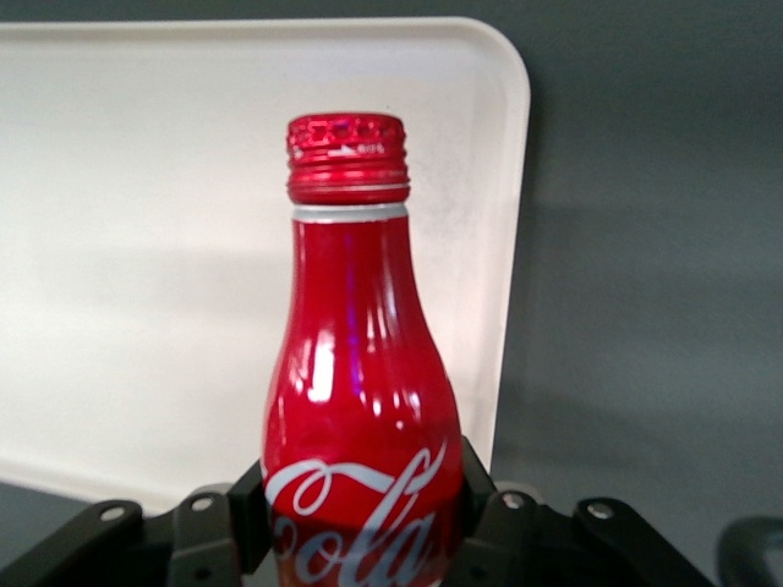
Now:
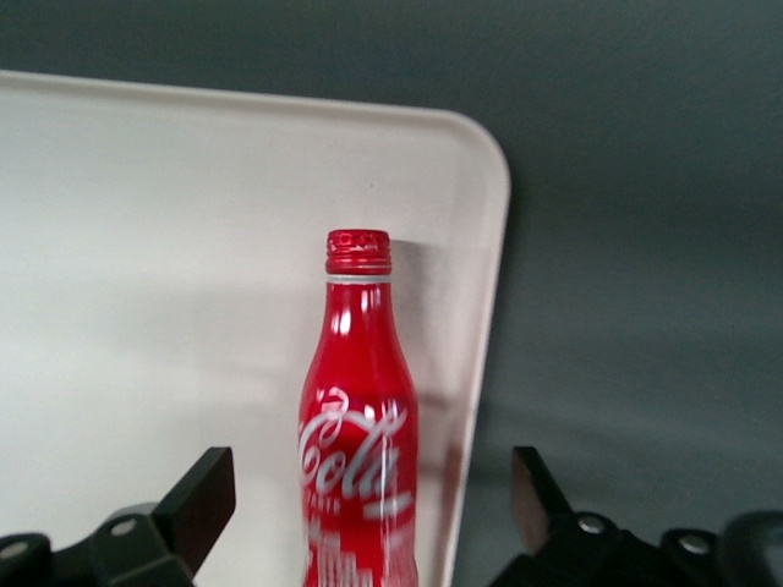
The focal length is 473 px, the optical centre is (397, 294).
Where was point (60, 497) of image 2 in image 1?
[122, 428]
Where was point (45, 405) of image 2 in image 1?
[99, 346]
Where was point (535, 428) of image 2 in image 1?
[566, 345]
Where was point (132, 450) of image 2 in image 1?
[180, 384]
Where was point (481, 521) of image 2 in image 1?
[514, 438]
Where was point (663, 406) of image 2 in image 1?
[701, 317]
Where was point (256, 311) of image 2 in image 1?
[282, 244]
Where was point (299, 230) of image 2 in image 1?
hidden
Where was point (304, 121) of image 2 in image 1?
[314, 45]
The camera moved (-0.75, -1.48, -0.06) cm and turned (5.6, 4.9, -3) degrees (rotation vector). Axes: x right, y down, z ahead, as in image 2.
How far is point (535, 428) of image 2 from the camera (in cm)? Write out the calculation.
Match in image 1: (566, 345)
Lens distortion: small
With the camera's turn undone = (566, 345) rotated by (-5.6, -4.9, 3) degrees = (520, 398)
Shift in y = 398 - 428 = -30 px
Pixels from centre = 398 - 294 = 104 px
Depth = (focal length * move down - pixels from centre * move ahead) / shift = (473 * (-1.48) - 104 * (-0.06)) / (-30) = (-700.04 - (-6.24)) / (-30) = -693.8 / (-30) = 23.1 cm
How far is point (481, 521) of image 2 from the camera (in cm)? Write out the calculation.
Match in image 1: (514, 438)
Lens distortion: small
With the camera's turn undone = (514, 438) rotated by (-5.6, -4.9, 3) degrees = (466, 492)
Shift in y = 492 - 521 = -29 px
Pixels from centre = 492 - 294 = 198 px
Depth = (focal length * move down - pixels from centre * move ahead) / shift = (473 * (-1.48) - 198 * (-0.06)) / (-29) = (-700.04 - (-11.88)) / (-29) = -688.16 / (-29) = 23.7 cm
